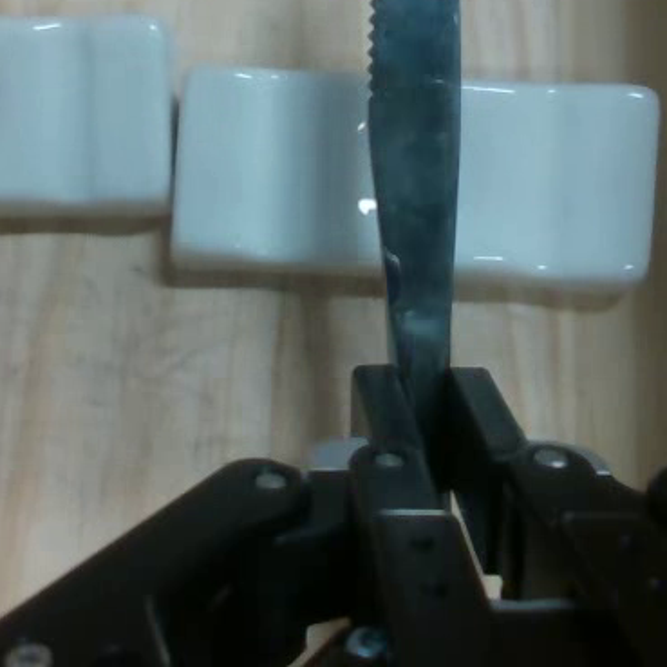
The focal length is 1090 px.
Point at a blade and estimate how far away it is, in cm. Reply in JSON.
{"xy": [413, 120], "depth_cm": 18.0}
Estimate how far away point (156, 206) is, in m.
0.25
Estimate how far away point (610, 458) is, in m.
0.25
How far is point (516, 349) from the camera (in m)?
0.26
